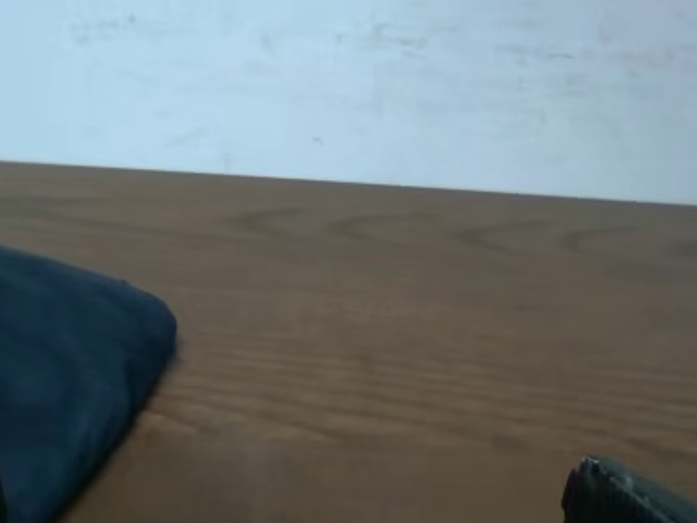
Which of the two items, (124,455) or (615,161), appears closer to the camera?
(124,455)

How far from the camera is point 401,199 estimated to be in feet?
1.962

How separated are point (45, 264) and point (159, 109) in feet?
0.888

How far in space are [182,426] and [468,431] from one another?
0.157m

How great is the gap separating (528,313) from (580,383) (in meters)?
0.074

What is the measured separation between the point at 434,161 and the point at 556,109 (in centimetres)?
12.2

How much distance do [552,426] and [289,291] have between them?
19.5 centimetres

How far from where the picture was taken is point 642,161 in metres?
0.630

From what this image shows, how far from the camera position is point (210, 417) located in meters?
0.320

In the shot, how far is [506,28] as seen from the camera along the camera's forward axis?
55.5 cm

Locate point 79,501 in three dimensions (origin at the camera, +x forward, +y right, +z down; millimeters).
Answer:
(263, -125, 112)

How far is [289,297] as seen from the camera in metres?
0.429

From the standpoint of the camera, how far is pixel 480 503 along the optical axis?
297mm

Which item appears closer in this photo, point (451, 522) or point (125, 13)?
point (451, 522)

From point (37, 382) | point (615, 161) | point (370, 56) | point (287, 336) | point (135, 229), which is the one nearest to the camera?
point (37, 382)

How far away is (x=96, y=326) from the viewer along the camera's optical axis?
0.309m

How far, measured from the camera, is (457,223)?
1.856 ft

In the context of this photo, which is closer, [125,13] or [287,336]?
[287,336]

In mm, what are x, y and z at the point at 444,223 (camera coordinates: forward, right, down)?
(563, 86, -34)

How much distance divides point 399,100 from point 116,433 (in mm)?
414

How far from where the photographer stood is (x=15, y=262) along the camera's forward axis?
333mm

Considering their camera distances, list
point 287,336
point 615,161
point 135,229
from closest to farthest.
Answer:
point 287,336 → point 135,229 → point 615,161

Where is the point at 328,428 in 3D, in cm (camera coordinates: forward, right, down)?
(32.5, -1.2, 9.1)
